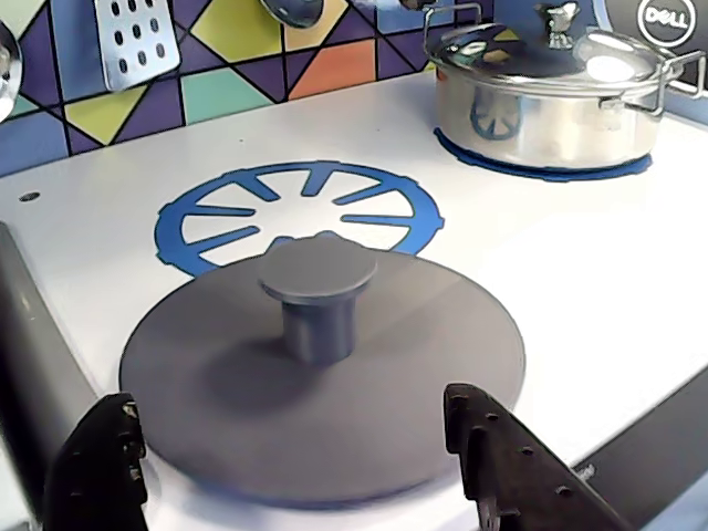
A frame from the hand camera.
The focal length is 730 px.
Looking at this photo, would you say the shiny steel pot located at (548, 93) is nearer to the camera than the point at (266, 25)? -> yes
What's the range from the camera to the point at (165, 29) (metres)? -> roughly 0.318 metres
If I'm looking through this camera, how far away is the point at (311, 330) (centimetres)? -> roughly 16.9 centimetres
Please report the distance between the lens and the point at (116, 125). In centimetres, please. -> roughly 33.8 centimetres
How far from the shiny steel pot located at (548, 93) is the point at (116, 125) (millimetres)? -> roughly 200 millimetres
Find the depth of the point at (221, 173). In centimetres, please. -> roughly 30.3 centimetres
